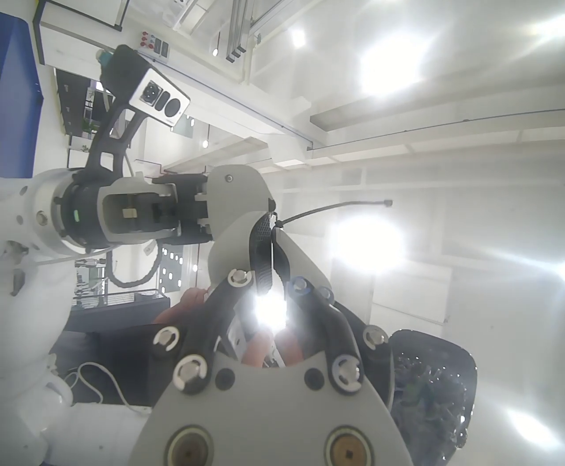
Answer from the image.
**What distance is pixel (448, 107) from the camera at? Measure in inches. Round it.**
About 173 in

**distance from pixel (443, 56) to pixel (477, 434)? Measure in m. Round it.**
About 7.30 m

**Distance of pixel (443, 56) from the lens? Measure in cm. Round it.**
About 383 cm

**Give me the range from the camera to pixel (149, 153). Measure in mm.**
About 8124 mm

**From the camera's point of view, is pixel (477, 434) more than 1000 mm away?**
Yes

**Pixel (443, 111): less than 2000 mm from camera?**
No

